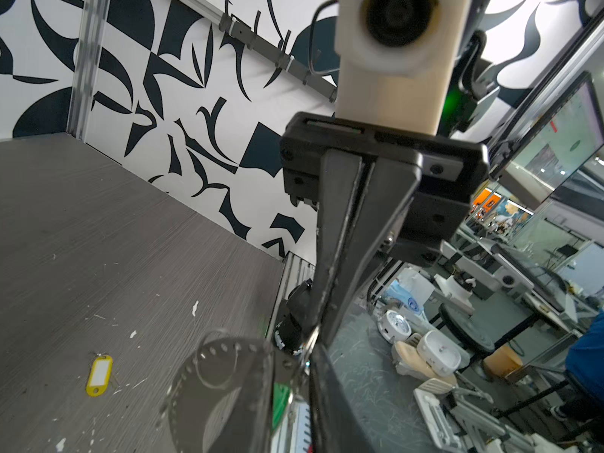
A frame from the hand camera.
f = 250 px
Q1. Depth of pixel (x=92, y=25) from the viewer, in centimeters? No need to be exact. Spell it out.
A1. sixty centimetres

Q2. From this vantage point, how far off is pixel (x=551, y=282), in centimeters? No need to be exact. Spell it out.
A2. fifty-nine centimetres

Q3. Say how far pixel (x=298, y=256) is from pixel (x=92, y=25). Use centimeters. No need to be exact. Spell it out.
A3. eighty-one centimetres

Q4. From where this photo was taken, how far away is pixel (x=298, y=256), in centimeters? No need to be exact. Spell it out.
A4. eighty-three centimetres

Q5. Say which is more distant from the camera: pixel (x=312, y=372) or pixel (x=216, y=88).
A5. pixel (x=216, y=88)

Q6. Camera-to-pixel (x=124, y=400) range, in centimeters? No need to be exact. Spell it out.
A6. thirty-three centimetres

Q7. If I'm looking through this camera, how far away is pixel (x=81, y=90), in centimeters? No need to be exact. Spell it out.
A7. sixty-six centimetres

